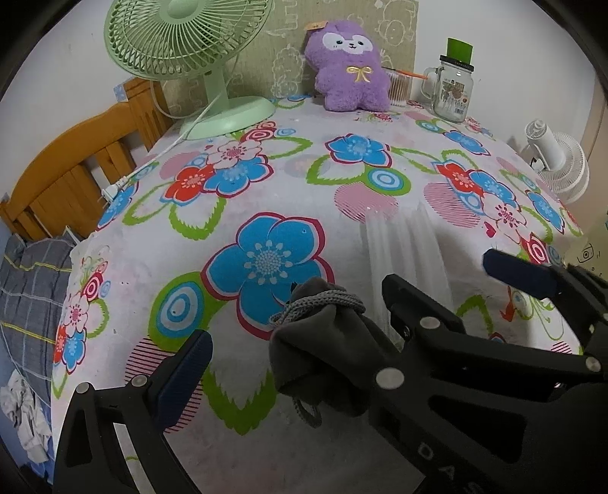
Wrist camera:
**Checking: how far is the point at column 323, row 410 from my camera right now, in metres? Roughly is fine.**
Around 0.10 m

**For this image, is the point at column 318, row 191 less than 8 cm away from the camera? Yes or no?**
No

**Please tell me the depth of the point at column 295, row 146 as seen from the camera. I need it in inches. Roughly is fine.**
Around 10 in

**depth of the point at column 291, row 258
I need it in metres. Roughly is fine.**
Around 0.15 m

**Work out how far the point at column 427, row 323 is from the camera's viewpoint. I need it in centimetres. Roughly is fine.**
Around 7 cm

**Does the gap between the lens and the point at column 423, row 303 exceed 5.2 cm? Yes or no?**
Yes

